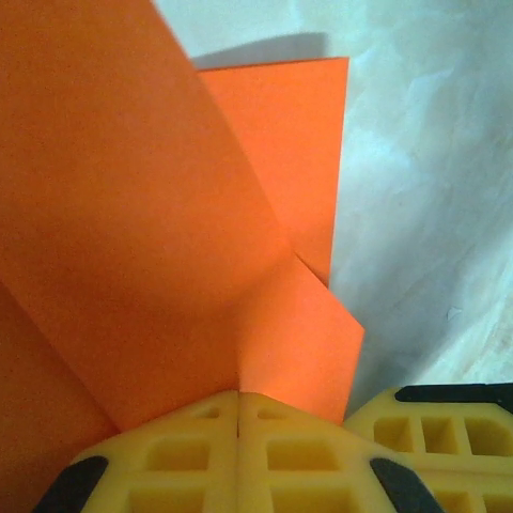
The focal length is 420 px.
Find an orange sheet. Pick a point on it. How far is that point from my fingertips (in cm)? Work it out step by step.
Where the fingertips would meet: pixel (238, 413), depth ~ 9.4 cm
Orange sheet: pixel (66, 134), depth ~ 5.3 cm
Forward = object depth - fingertip depth = 5.3 - 9.4 = -4.1 cm
Right of the fingertips ~ -2.2 cm
Down from the fingertips ~ -5.0 cm
Total distance = sqrt(forward**2 + right**2 + down**2) = sqrt((-4.1)**2 + (-2.2)**2 + (-5.0)**2) = 6.8 cm
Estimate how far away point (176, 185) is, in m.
0.065
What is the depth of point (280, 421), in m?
0.077
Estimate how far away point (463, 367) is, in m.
0.213
